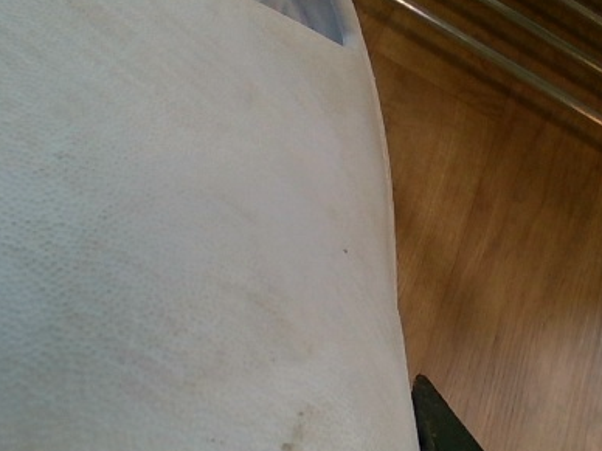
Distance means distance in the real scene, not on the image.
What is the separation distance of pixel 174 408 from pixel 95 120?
0.030 meters

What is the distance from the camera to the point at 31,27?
67 mm

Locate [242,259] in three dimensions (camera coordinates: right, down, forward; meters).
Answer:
(-0.006, 0.004, 0.063)

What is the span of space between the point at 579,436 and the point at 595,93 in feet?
1.096

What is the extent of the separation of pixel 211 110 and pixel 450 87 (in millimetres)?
500

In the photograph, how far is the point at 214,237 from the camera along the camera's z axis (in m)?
0.063

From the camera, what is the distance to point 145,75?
0.069m

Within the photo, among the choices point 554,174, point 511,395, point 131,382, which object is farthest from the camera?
point 554,174

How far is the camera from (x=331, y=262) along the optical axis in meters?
0.070

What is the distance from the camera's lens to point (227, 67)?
0.249ft

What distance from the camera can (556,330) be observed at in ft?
1.507

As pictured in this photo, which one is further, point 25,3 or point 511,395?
point 511,395

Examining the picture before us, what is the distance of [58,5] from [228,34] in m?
0.020

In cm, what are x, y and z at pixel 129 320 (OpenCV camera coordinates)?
(-1.6, 0.9, 5.8)

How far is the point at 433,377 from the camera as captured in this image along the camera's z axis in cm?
40.8

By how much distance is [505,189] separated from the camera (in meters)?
0.510

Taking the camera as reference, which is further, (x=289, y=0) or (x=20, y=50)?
(x=289, y=0)

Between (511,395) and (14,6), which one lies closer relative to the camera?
(14,6)

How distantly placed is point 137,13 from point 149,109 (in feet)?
0.044

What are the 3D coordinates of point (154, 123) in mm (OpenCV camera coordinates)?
(-15, -11, 66)

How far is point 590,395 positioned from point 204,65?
0.455 m

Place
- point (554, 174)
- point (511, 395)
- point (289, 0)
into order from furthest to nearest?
point (554, 174), point (511, 395), point (289, 0)

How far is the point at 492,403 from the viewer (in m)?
0.411
